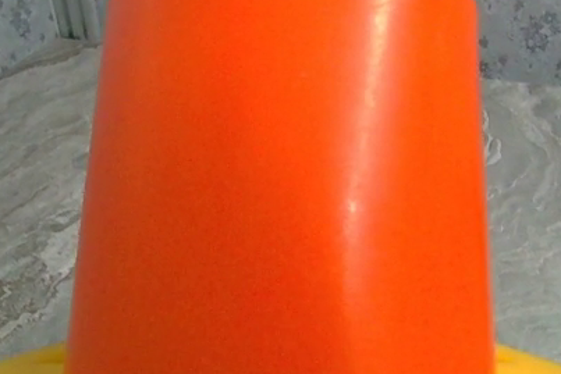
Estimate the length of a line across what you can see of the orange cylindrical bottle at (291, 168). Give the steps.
Actual size ≈ 4.5 cm
Endpoints: (89, 168), (482, 168)
Size in the image = 482 − 89 = 393 px
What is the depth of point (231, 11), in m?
0.055
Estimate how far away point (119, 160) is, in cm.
5.8
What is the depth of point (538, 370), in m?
0.072
